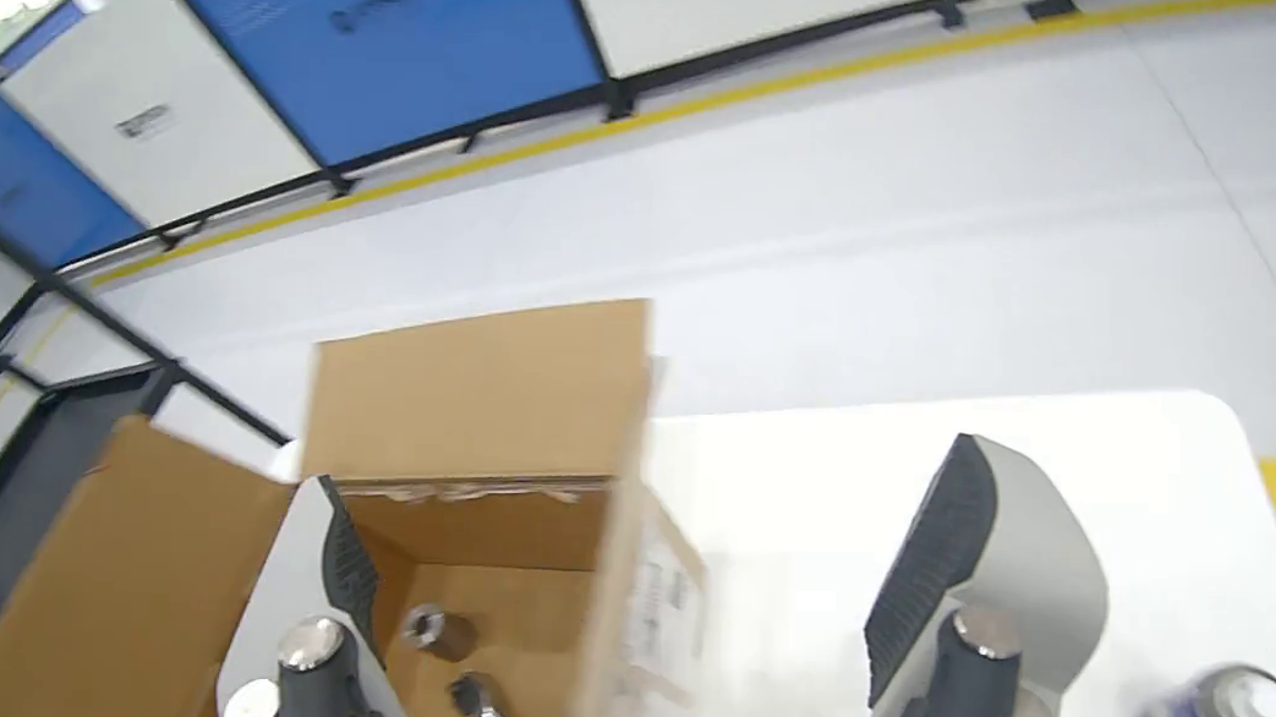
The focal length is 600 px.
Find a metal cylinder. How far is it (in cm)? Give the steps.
Position in the image: (431, 628)
Endpoints: (404, 615), (474, 647)
Span in pixels = √((474 - 404)² + (647 - 615)²) = 77 px
Physical span ≈ 6.3 cm
Distance = focal length × physical span / span in pixels = 600 × 6.3 / 77 = 49.1 cm
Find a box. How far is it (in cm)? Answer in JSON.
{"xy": [480, 453], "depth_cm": 39.9}
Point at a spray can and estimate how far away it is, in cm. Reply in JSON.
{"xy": [1236, 712], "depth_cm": 24.8}
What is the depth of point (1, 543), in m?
0.714
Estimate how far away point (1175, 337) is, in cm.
108.8
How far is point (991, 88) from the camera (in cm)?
167.3
